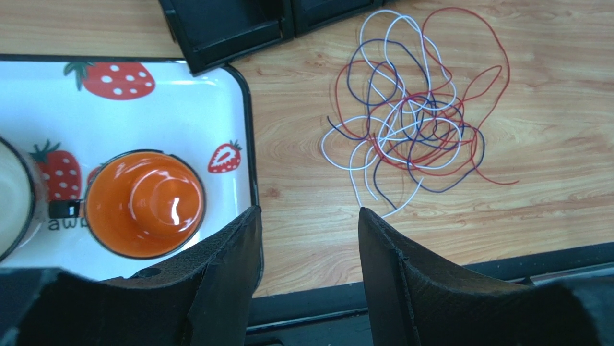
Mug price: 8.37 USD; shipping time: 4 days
Query: In terms of distance from the camera, does the spot at (129, 106) exceed the spot at (376, 232)? Yes or no?
Result: Yes.
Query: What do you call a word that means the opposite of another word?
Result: An antonym.
Query: Looking at this photo, what's the depth of the spot at (542, 66)?
Result: 47.3 centimeters.
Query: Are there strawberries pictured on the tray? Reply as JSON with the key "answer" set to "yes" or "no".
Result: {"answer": "yes"}
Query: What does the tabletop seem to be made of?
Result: The tabletop seems to be made of wood.
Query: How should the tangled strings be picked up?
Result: Pinch gently and lift slowly.
Query: Say the depth of the spot at (206, 19).
Result: 34.6 centimeters.
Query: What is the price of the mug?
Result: The mug costs 8.37 USD.
Query: Seen from the camera, which is farther off, the spot at (99, 239) or the orange cup located at (144, 203)?
Result: The orange cup located at (144, 203).
